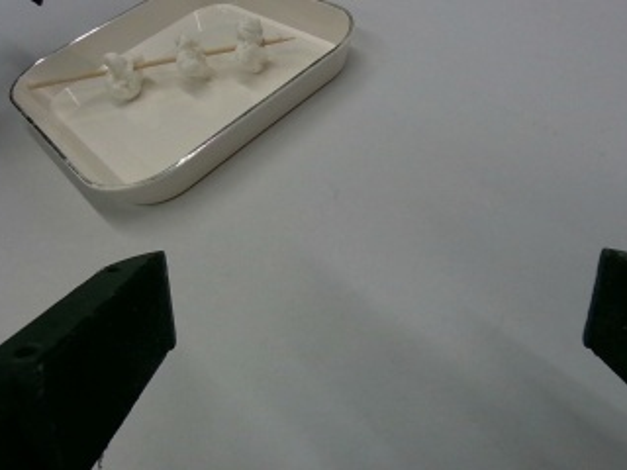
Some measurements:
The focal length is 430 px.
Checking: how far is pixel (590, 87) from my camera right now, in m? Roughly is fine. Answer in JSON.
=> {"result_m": 0.17}
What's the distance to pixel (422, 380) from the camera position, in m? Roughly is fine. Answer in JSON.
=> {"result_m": 0.12}
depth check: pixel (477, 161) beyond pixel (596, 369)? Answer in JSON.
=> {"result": true}
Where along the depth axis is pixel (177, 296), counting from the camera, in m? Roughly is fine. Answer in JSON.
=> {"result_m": 0.16}
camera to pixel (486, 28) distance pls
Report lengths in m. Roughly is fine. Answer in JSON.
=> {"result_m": 0.21}
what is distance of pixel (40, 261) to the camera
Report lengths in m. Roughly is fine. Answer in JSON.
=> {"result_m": 0.18}
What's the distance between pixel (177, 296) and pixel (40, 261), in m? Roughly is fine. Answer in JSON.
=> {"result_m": 0.07}
